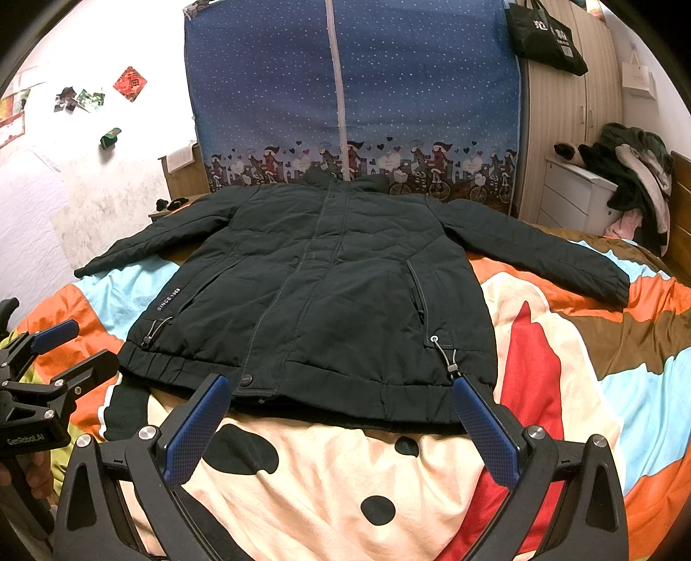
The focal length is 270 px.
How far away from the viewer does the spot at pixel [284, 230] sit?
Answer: 52.9 centimeters
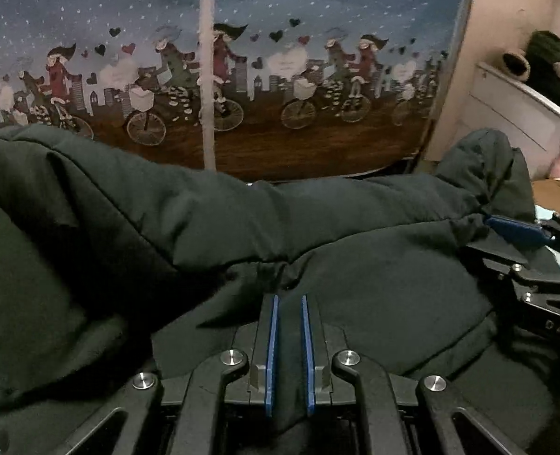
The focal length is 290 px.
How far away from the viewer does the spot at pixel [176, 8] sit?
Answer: 41.3 centimeters
